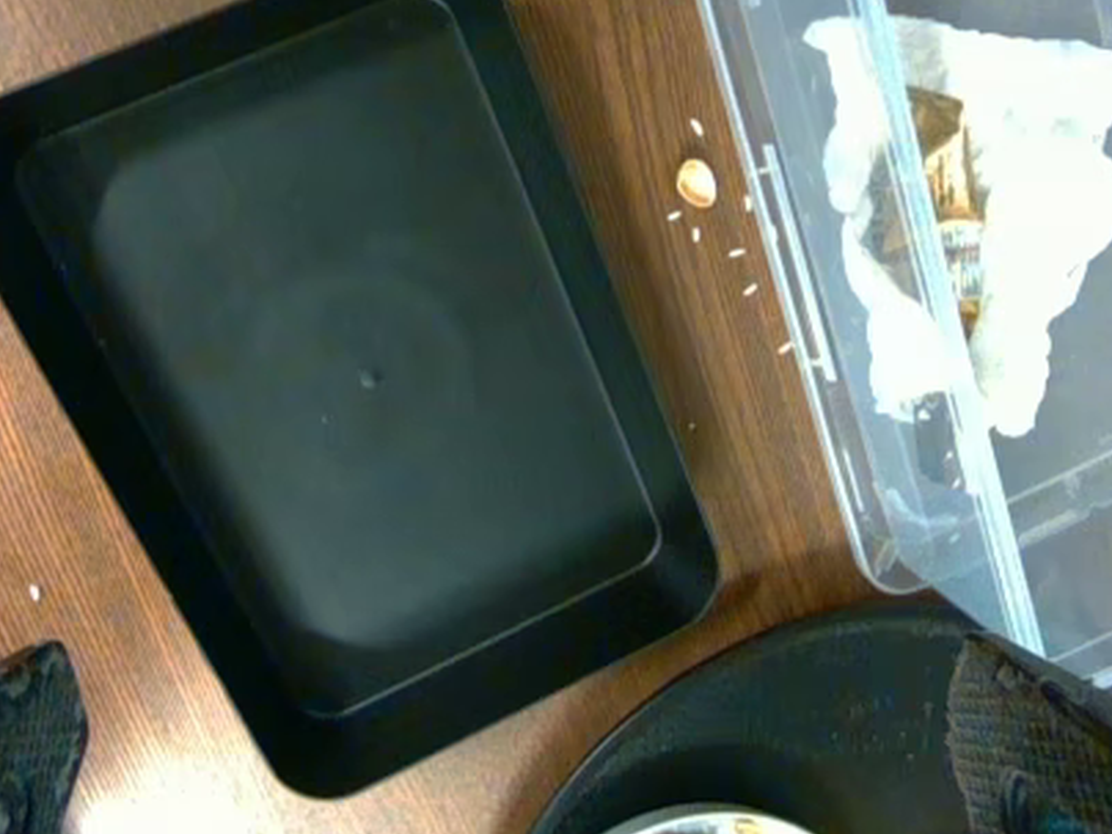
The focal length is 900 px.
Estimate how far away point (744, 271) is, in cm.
37.4
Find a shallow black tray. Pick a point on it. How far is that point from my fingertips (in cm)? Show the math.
Where the fingertips would meet: at (514, 688), depth ≈ 9.5 cm
Shallow black tray: at (265, 205), depth ≈ 32.8 cm
Ahead = object depth - fingertip depth = 32.8 - 9.5 = 23.3 cm
Right of the fingertips ≈ -9.4 cm
Down from the fingertips ≈ -9.5 cm
Distance = √(ahead² + right² + down²) = √(23.3² + (-9.4)² + (-9.5)²) = 26.9 cm
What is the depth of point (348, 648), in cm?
36.5
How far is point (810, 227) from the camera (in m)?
0.363
